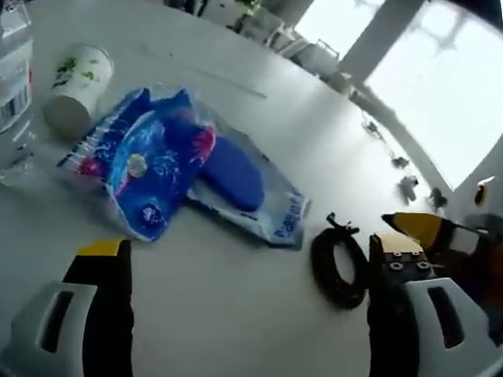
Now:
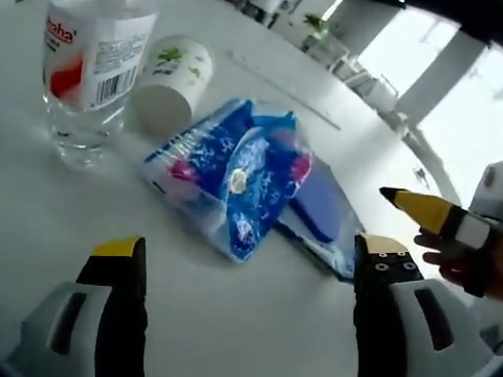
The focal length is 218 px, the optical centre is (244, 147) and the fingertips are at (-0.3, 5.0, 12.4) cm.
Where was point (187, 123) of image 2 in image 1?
[89, 123]
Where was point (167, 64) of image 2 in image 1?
[64, 75]
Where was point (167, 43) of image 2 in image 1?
[64, 55]
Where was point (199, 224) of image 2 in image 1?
[106, 213]
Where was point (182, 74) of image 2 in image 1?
[77, 80]
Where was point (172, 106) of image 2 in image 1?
[72, 110]
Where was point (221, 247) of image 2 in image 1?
[127, 230]
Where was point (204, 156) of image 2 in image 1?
[107, 149]
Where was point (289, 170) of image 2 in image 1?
[192, 146]
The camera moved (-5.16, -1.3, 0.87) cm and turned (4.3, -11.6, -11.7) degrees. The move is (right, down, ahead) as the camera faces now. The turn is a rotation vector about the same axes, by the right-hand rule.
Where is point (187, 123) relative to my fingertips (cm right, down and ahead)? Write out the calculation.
Match in image 1: (89, 123)
Lens distortion: too large to triangulate
Depth ≈ 17.7 cm
Right of the camera = (x − centre x) × depth / focal length = (187 − 244) × 17.7 / 218 = -4.6 cm
Down from the camera = (y − centre y) × depth / focal length = (123 − 147) × 17.7 / 218 = -1.9 cm
From the fingertips = (right, down, depth) − fingertips = (-4.6, -1.9, 17.7) − (-0.3, 5.0, 12.4) = (-4.3, -6.9, 5.3) cm
Between the fingers? no
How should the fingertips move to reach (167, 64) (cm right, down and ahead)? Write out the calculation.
Match in image 1: (64, 75)
Lens distortion: too large to triangulate
Depth ≈ 16.2 cm
Right of the camera ≈ -6.3 cm
Down from the camera ≈ -6.9 cm
From the fingertips = (right, down, depth) − fingertips = (-6.3, -6.9, 16.2) − (-0.3, 5.0, 12.4) = (-6.0, -11.9, 3.8) cm
Between the fingers? no
